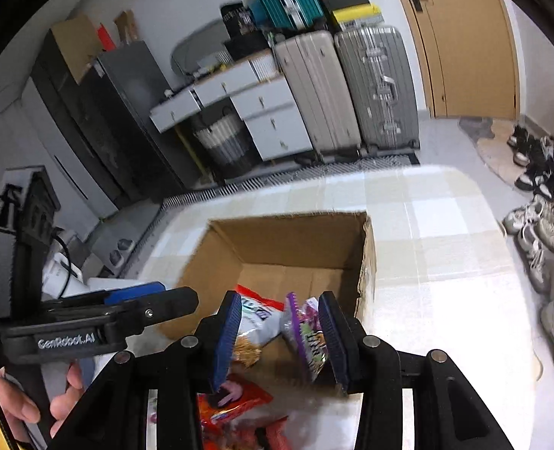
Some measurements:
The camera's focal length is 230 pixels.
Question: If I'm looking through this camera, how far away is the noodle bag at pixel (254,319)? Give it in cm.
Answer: It's 22.4cm away.

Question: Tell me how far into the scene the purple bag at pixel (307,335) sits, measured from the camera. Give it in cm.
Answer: The purple bag at pixel (307,335) sits about 17.3cm away.

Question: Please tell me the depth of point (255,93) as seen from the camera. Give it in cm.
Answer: About 117.9cm from the camera.

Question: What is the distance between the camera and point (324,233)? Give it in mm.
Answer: 243mm, roughly.

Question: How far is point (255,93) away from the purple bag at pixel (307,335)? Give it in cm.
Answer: approx 131.8cm

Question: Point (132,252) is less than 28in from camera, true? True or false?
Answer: False.

